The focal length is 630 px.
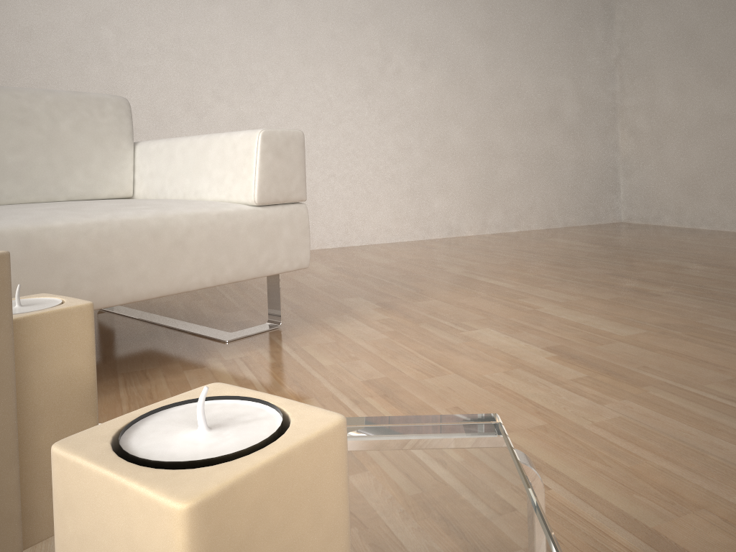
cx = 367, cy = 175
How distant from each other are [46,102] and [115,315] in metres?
0.73

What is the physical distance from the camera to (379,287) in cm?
243

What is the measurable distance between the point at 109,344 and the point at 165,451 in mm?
1733

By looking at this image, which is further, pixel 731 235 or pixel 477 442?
pixel 731 235

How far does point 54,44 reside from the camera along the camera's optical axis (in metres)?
3.09

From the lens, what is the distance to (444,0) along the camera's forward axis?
3977mm

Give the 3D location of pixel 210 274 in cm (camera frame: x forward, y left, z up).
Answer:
(152, 38, -24)

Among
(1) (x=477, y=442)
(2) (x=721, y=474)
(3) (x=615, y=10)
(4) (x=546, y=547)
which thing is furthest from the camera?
(3) (x=615, y=10)

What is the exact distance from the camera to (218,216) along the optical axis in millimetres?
1539

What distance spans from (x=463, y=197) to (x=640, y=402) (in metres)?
2.85

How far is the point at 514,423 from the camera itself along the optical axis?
3.68ft

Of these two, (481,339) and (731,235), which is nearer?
(481,339)

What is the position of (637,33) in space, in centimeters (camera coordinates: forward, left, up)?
(437, -188, 99)

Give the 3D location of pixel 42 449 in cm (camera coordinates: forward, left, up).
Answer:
(38, 19, -16)

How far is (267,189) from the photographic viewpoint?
1649mm

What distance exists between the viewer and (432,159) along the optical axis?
394 cm

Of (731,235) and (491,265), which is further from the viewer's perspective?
(731,235)

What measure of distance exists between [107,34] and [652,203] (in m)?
3.57

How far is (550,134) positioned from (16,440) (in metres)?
4.27

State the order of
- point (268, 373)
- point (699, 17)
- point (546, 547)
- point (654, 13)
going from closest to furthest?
1. point (546, 547)
2. point (268, 373)
3. point (699, 17)
4. point (654, 13)

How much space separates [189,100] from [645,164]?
120 inches

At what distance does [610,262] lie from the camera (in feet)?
9.23

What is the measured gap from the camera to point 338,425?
0.20m
